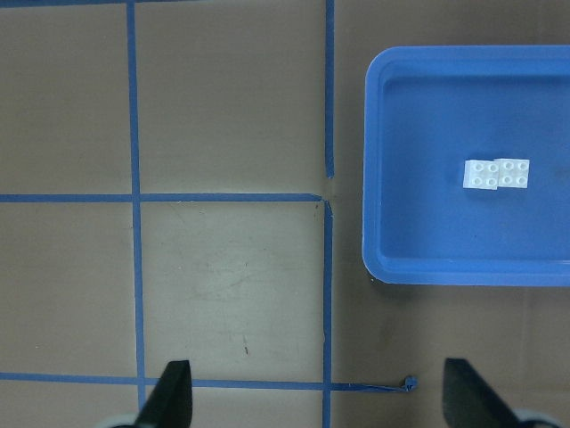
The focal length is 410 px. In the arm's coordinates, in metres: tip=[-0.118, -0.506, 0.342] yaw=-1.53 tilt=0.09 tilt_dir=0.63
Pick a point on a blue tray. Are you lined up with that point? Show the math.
Blue tray: pixel (446, 106)
Going straight down, the gripper lands at: (314, 251)
Offset right in the picture ~ 0.159 m
Offset up in the picture ~ 0.171 m
Picture right, in the arm's axes = (cos(yaw), sin(yaw)) = (cos(-1.53), sin(-1.53)) = (0.041, -0.999)
Picture up, in the arm's axes = (-sin(yaw), cos(yaw)) = (0.999, 0.041)
Move = offset right * picture right + offset up * picture up = 0.159 * (0.041, -0.999) + 0.171 * (0.999, 0.041) = (0.177, -0.152) m
Target = tip + move = (-0.118, -0.506) + (0.177, -0.152) = (0.059, -0.658) m
Length of the move = sqrt(0.177**2 + (-0.152)**2) = 0.233 m
Lined up (within 0.02 m)? 0.233 >= 0.02, so no
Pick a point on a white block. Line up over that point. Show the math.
White block: pixel (482, 173)
Going straight down, the gripper lands at: (314, 251)
Offset right in the picture ~ 0.193 m
Offset up in the picture ~ 0.090 m
Picture right, in the arm's axes = (cos(yaw), sin(yaw)) = (cos(-1.53), sin(-1.53)) = (0.041, -0.999)
Picture up, in the arm's axes = (-sin(yaw), cos(yaw)) = (0.999, 0.041)
Move = offset right * picture right + offset up * picture up = 0.193 * (0.041, -0.999) + 0.090 * (0.999, 0.041) = (0.098, -0.189) m
Target = tip + move = (-0.118, -0.506) + (0.098, -0.189) = (-0.020, -0.695) m
Length of the move = sqrt(0.098**2 + (-0.189)**2) = 0.213 m
Lined up before the move (within 0.02 m)? 0.213 >= 0.02, so no
